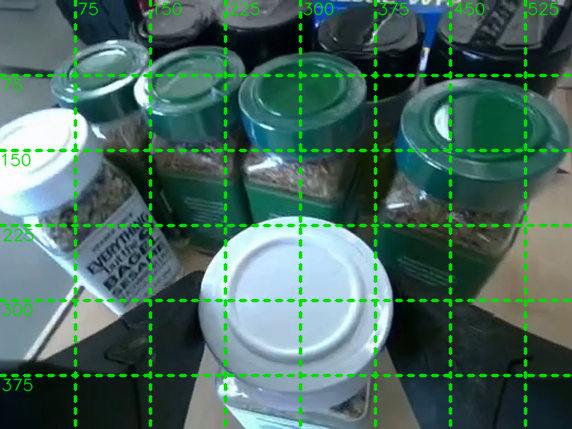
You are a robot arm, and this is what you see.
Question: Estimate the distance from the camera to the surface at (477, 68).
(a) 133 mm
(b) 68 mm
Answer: (a)

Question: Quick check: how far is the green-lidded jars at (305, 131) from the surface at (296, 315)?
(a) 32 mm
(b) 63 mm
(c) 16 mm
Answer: (b)

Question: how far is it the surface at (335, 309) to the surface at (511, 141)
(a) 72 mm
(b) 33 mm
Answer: (a)

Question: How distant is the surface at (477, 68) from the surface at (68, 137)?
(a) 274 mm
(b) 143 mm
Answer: (b)

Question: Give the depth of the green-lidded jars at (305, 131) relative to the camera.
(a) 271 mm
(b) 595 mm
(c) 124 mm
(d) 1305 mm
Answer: (c)

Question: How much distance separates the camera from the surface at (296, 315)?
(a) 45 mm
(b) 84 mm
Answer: (b)

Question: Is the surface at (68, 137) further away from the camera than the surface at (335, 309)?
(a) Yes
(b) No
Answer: (a)

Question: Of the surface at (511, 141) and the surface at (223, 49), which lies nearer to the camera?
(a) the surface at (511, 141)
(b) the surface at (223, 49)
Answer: (a)

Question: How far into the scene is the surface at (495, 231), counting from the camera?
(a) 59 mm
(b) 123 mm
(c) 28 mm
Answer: (b)

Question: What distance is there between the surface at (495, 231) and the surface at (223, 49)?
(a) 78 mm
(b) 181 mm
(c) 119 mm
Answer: (c)

